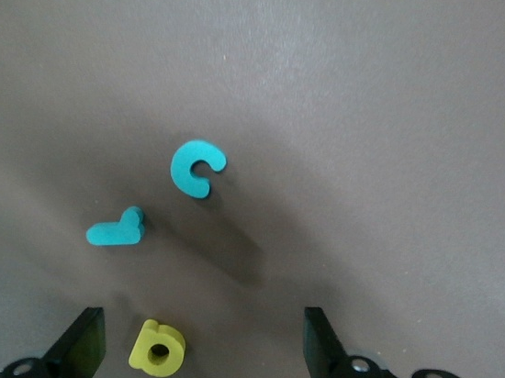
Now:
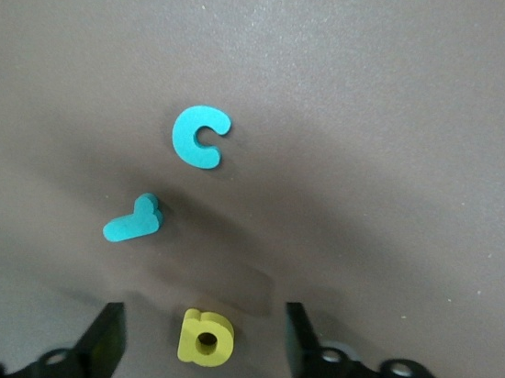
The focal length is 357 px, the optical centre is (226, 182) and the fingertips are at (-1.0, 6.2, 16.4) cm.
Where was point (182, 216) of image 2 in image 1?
[162, 234]
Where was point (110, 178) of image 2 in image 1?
[104, 185]
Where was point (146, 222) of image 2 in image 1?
[129, 233]
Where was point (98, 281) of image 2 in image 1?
[71, 279]
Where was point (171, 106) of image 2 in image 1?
[175, 135]
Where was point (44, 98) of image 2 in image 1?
[59, 100]
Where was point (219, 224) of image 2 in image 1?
[195, 247]
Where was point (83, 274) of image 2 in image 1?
[56, 270]
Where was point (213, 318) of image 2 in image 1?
[170, 331]
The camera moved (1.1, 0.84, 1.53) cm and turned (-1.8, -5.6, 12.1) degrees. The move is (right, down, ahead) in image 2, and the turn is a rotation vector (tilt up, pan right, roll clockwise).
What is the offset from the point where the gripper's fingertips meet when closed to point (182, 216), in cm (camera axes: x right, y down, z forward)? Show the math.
Same point in image 1: (162, 234)
Lens distortion: small
Corrected for the turn = (162, 234) rotated by (1.8, 5.6, -12.1) degrees = (208, 231)
Parallax in x = 208 - 182 = 26 px
Pixels from centre = 208 - 226 = -18 px
Depth = (focal length · move right - pixels from centre · move ahead) / parallax = (357 · 1.1 - (-18) · 1.53) / 26 = (392.7 - (-27.54)) / 26 = 420.24 / 26 = 16.2 cm
Right of the camera = (x - centre x) · depth / focal length = (182 - 226) · 16.2 / 357 = -2.0 cm
Down from the camera = (y - centre y) · depth / focal length = (216 - 182) · 16.2 / 357 = 1.5 cm
From the fingertips = (right, down, depth) - fingertips = (-2.0, 1.5, 16.2) - (-1.0, 6.2, 16.4) = (-1.0, -4.7, -0.2) cm
Is that point where the fingertips would close? no
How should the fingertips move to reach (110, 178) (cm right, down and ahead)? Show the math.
Same point in image 1: (104, 185)
Lens distortion: small
Corrected for the turn = (104, 185) rotated by (1.8, 5.6, -12.1) degrees = (144, 195)
Parallax in x = 144 - 110 = 34 px
Pixels from centre = 144 - 226 = -82 px
Depth = (focal length · move right - pixels from centre · move ahead) / parallax = (357 · 1.1 - (-82) · 1.53) / 34 = (392.7 - (-125.46)) / 34 = 518.16 / 34 = 15.2 cm
Right of the camera = (x - centre x) · depth / focal length = (110 - 226) · 15.2 / 357 = -4.9 cm
Down from the camera = (y - centre y) · depth / focal length = (178 - 182) · 15.2 / 357 = -0.2 cm
From the fingertips = (right, down, depth) - fingertips = (-4.9, -0.2, 15.2) - (-1.0, 6.2, 16.4) = (-3.9, -6.4, -1.2) cm
Is that point where the fingertips would close? no
